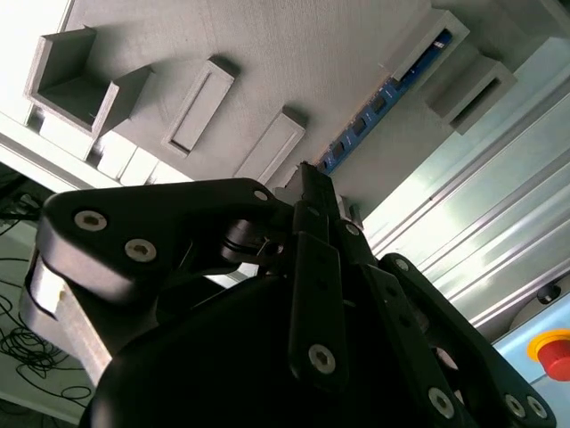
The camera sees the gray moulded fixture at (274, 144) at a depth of 21 cm.
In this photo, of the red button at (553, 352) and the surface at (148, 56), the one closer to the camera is the surface at (148, 56).
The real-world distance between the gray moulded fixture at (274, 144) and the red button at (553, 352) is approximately 24 cm.
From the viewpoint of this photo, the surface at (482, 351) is 9 cm away.
